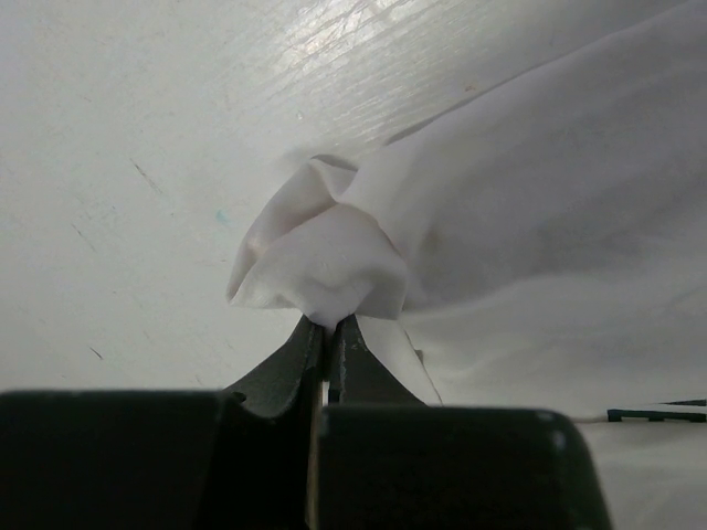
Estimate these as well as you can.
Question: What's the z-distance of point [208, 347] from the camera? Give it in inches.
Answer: Point [208, 347] sits about 9in away.

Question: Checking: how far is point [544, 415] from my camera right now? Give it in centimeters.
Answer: About 3cm.

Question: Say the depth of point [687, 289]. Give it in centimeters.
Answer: The depth is 12cm.

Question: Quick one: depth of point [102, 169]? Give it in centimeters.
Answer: About 17cm.

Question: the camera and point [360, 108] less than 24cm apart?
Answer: yes

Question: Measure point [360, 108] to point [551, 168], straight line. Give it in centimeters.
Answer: roughly 6cm

